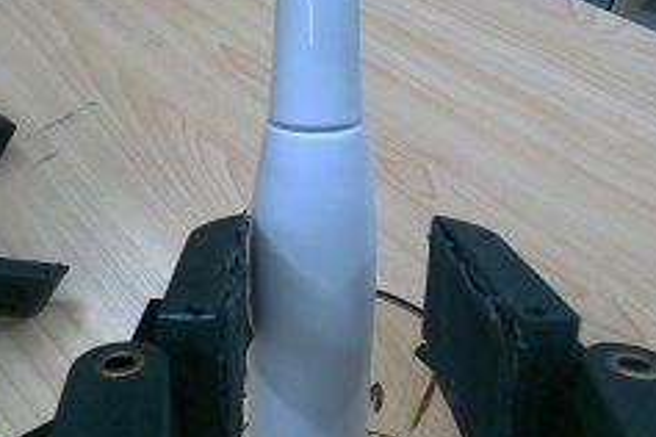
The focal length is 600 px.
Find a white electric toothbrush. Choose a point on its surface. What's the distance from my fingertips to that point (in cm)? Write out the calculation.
Where the fingertips would meet: pixel (334, 272), depth ≈ 11.2 cm
White electric toothbrush: pixel (314, 244), depth ≈ 9.0 cm
Forward = object depth - fingertip depth = 9.0 - 11.2 = -2.2 cm
Right of the fingertips ≈ -0.5 cm
Down from the fingertips ≈ -0.6 cm
Straight-line distance = √(forward² + right² + down²) = √((-2.2)² + (-0.5)² + (-0.6)²) = 2.3 cm
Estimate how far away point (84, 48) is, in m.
0.343
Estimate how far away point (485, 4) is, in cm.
35.6
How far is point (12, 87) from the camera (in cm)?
32.4
